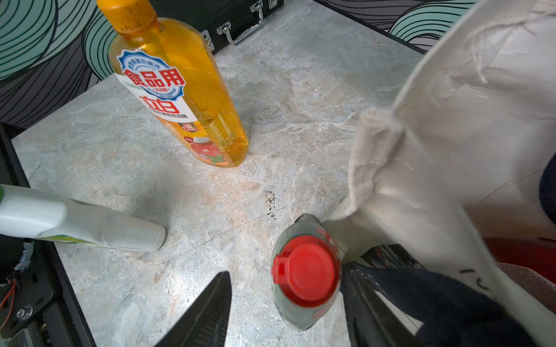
Getting the bag near (462,88) to the orange pump bottle means moving it which way on screen, right or left?
A) left B) right

A) left

For reaching the bag near (462,88), does the red cap near (304,266) go up or down in the picture?
A) down B) up

B) up

With respect to the image's vertical axis, is the orange pump bottle displaced down or up from the red cap near (304,266)?
A) up B) down

A) up

Moving the red cap near (304,266) so it sits at the bag near (462,88): farther from the camera, or closer to the camera?
A) farther B) closer

A) farther

Using the red cap near (304,266) as the baseline, is the orange pump bottle farther from the camera or closer to it?
A) farther B) closer

A) farther

which direction does the bag near (462,88) need to be dragged to reach the red cap near (304,266), right or left?
A) left B) right

A) left

